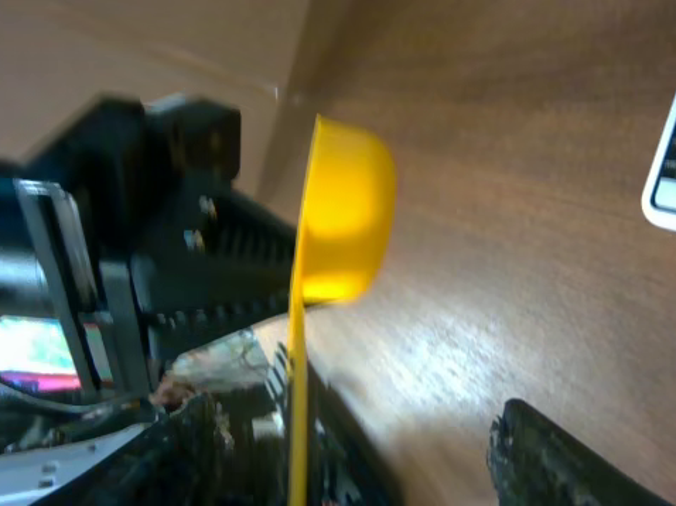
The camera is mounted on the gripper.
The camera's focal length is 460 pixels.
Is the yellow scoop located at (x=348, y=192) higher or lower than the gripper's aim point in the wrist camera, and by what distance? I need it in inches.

1.1 inches up

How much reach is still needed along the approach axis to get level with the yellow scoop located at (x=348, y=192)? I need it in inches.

2.6 inches

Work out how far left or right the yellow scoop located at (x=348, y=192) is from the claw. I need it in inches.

0.2 inches to the left

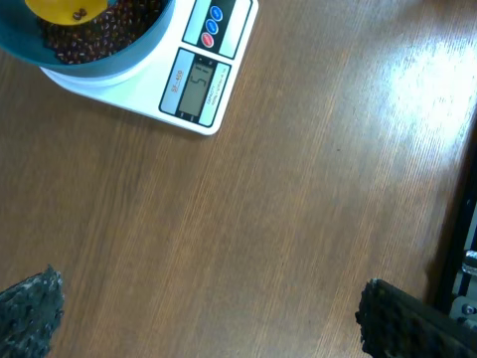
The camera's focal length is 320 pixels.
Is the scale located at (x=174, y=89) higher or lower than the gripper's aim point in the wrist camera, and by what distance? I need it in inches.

0.5 inches up

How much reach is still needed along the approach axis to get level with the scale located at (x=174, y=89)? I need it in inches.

10.1 inches

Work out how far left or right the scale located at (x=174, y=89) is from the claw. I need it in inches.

1.6 inches to the left

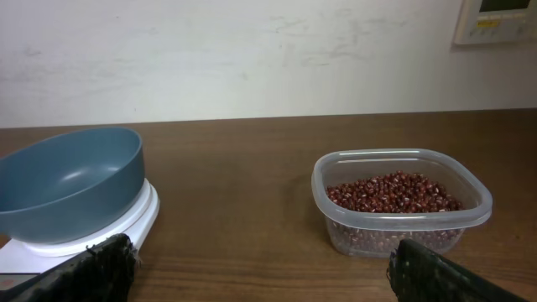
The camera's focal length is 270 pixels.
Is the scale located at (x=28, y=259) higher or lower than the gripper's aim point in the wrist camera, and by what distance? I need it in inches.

5.9 inches down

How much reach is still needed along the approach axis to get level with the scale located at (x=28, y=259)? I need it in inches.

5.3 inches

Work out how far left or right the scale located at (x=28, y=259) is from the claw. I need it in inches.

9.8 inches to the left

